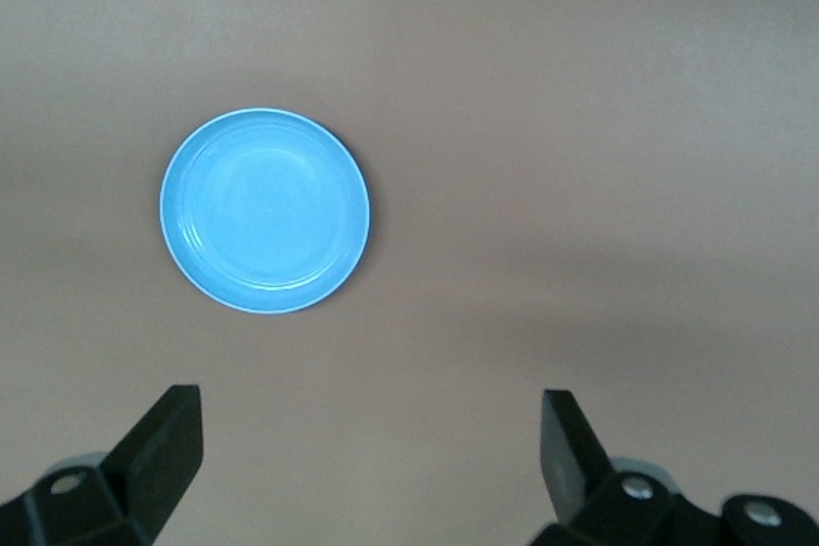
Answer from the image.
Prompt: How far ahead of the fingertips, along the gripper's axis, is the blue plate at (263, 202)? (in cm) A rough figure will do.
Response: approx. 40 cm

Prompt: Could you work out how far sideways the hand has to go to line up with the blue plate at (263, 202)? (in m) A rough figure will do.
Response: 0.13 m left

